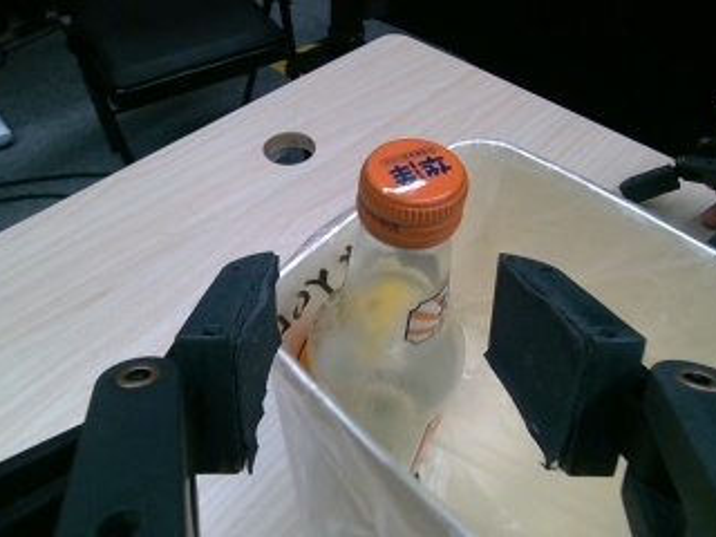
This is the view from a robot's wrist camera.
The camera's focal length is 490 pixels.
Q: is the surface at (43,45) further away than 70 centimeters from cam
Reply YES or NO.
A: YES
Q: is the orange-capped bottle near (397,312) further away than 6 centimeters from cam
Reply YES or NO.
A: YES
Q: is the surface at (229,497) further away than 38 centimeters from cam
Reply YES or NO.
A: NO
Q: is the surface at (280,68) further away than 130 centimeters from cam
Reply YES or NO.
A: YES
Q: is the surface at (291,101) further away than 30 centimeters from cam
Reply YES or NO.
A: YES
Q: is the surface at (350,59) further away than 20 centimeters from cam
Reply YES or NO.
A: YES
